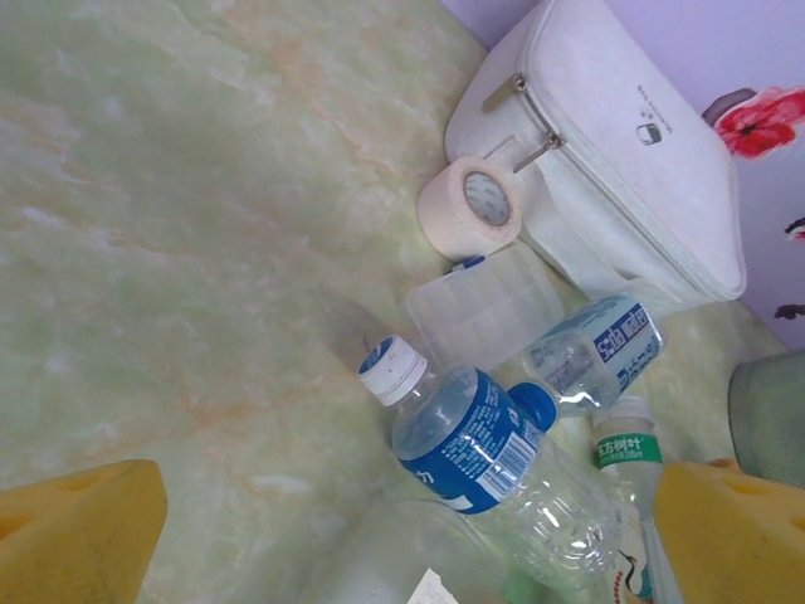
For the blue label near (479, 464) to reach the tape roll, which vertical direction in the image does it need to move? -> up
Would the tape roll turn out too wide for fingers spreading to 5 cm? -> yes
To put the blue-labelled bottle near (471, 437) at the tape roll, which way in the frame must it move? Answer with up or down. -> up
